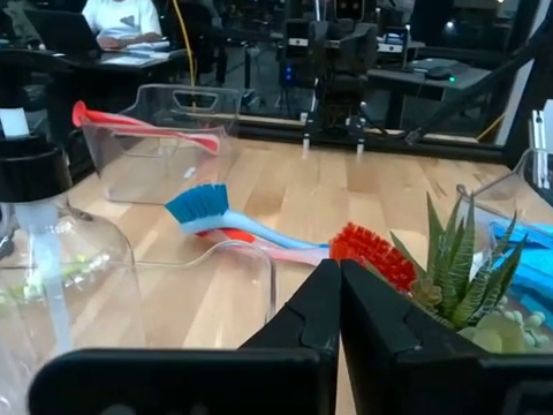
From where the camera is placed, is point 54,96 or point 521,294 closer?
point 521,294

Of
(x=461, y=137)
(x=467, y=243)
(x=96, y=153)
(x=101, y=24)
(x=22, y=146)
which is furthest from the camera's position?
(x=101, y=24)

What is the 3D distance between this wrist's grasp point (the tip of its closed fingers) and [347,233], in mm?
175

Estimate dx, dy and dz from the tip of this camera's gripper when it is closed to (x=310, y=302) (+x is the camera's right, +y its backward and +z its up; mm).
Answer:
(-12, 33, 1)

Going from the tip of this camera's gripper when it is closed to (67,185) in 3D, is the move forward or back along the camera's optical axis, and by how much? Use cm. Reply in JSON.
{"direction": "forward", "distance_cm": 6.7}

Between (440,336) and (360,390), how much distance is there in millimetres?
29

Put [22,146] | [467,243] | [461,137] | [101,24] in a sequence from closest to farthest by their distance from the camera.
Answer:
[22,146]
[467,243]
[461,137]
[101,24]

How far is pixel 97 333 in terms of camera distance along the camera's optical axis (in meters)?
0.21

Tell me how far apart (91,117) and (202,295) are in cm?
29.2

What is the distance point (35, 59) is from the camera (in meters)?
0.15

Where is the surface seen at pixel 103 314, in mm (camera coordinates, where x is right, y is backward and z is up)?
(-91, -203, -56)

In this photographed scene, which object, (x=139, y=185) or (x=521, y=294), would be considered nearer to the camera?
(x=521, y=294)

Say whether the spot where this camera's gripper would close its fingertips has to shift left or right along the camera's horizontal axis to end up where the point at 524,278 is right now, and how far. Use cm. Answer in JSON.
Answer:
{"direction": "right", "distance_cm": 20.7}

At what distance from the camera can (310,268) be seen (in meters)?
0.39

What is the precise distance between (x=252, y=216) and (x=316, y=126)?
32.9cm

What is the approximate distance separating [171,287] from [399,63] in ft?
1.44

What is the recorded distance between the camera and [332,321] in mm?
67

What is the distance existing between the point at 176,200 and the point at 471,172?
0.55 m

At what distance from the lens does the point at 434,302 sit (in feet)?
0.67

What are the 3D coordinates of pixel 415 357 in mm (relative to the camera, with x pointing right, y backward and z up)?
(20, -53, -22)

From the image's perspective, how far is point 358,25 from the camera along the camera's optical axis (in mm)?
534

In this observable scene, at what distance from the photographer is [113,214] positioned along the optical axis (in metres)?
0.47

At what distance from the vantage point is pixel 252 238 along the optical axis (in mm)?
390

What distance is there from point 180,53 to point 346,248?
2.48 m

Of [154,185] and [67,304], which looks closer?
[67,304]

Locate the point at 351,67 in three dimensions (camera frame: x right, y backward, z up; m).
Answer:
(0.107, -0.521, 0.198)

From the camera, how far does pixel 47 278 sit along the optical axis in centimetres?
17.8
